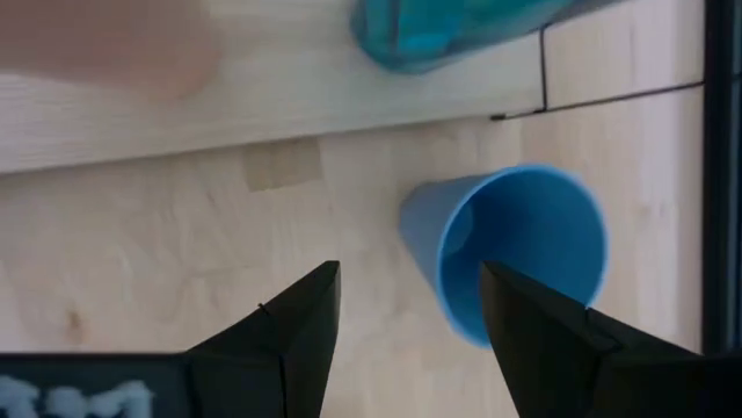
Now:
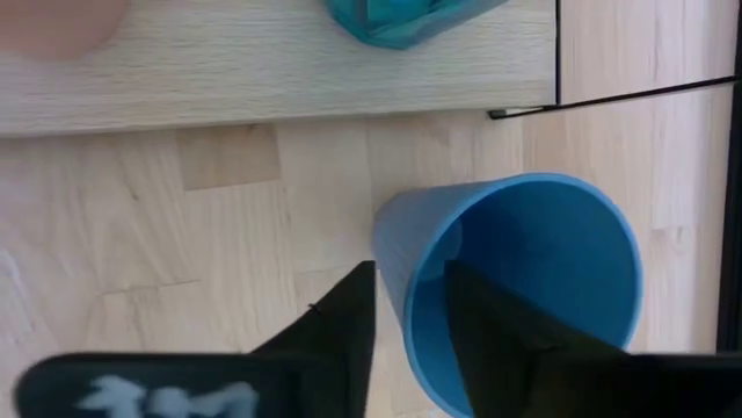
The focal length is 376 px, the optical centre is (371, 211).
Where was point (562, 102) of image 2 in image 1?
[550, 105]
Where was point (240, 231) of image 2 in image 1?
[293, 223]
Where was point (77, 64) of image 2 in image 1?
[181, 102]
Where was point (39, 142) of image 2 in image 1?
[139, 160]
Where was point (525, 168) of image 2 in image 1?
[521, 161]
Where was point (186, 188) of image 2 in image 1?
[250, 190]
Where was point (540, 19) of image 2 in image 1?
[527, 42]
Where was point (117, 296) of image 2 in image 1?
[199, 279]
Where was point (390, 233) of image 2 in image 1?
[416, 218]
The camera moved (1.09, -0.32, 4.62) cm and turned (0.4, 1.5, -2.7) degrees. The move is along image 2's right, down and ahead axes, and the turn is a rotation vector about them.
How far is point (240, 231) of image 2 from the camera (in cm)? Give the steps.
Match in image 1: (293, 223)
Lens distortion: small
Corrected for the turn = (293, 223) rotated by (-0.4, -1.5, 2.7) degrees = (282, 222)
Shift in x = 282 - 240 = 42 px
Pixels from centre = 282 - 371 = -89 px
Depth = (focal length × move right - pixels from centre × move ahead) / shift = (376 × 1.09 - (-89) × 4.62) / 42 = (409.84 - (-411.18)) / 42 = 821.02 / 42 = 19.5 cm
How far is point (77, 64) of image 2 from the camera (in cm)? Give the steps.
Match in image 1: (181, 102)
Lens distortion: small
Corrected for the turn = (181, 102) rotated by (-0.4, -1.5, 2.7) degrees = (174, 94)
Shift in x = 174 - 77 = 97 px
Pixels from centre = 174 - 371 = -197 px
Depth = (focal length × move right - pixels from centre × move ahead) / shift = (376 × 1.09 - (-197) × 4.62) / 97 = (409.84 - (-910.14)) / 97 = 1319.98 / 97 = 13.6 cm
